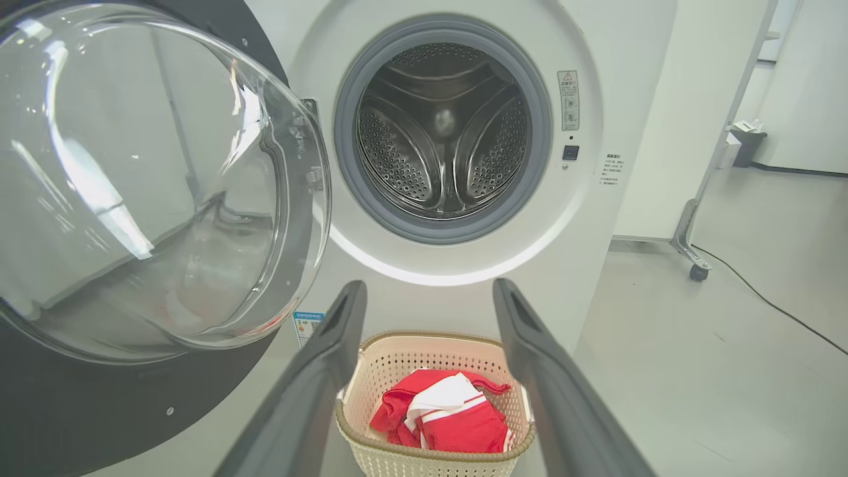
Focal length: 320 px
Is the grey rubber seal's width bigger than 600 millimetres? no
Which one is deeper in the image, the caster or the grey rubber seal? Farther: the caster
